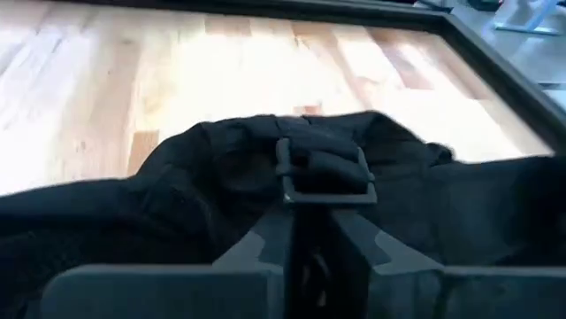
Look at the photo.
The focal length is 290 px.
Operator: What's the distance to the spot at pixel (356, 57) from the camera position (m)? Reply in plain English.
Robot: The camera sees the spot at pixel (356, 57) at a depth of 0.281 m.
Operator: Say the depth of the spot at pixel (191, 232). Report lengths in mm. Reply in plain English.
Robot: Relative to the camera, the spot at pixel (191, 232) sits at a depth of 110 mm.
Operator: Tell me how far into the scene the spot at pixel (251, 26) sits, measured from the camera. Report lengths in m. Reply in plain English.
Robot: From where the picture was taken, the spot at pixel (251, 26) is about 0.290 m away.
